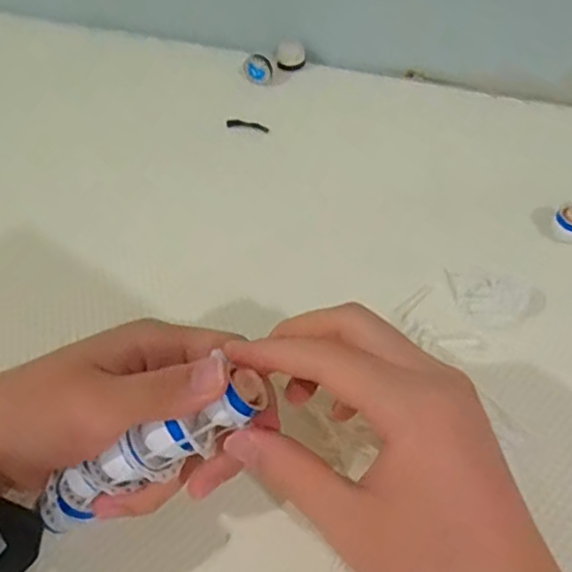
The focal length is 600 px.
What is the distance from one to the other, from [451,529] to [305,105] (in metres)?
0.441

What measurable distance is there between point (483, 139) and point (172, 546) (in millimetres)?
417

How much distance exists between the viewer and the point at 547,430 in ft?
1.187

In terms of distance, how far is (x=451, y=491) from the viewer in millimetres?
205

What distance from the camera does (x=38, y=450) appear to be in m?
0.255

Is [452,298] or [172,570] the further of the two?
[452,298]

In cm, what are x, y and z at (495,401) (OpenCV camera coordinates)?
(12.9, 7.1, 36.9)

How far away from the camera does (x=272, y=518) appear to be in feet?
1.089

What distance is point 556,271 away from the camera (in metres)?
0.432

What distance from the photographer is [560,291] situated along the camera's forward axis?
424 mm

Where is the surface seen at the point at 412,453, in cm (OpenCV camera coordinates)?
(4.4, 5.9, 21.0)

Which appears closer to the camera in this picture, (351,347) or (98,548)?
(351,347)

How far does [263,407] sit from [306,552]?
4.31 inches

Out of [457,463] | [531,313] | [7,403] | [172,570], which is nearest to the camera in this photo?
[457,463]

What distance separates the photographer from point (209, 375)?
0.796 ft

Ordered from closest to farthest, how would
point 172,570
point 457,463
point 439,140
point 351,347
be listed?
1. point 457,463
2. point 351,347
3. point 172,570
4. point 439,140

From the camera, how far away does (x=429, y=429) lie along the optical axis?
212 millimetres

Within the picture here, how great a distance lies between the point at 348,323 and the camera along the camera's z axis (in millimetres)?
252

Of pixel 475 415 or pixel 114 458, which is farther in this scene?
pixel 114 458

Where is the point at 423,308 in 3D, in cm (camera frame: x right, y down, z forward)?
(9.5, 1.6, 41.1)

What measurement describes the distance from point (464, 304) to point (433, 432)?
0.219m

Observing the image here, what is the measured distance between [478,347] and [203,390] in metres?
0.218

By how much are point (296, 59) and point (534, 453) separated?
39.5 cm
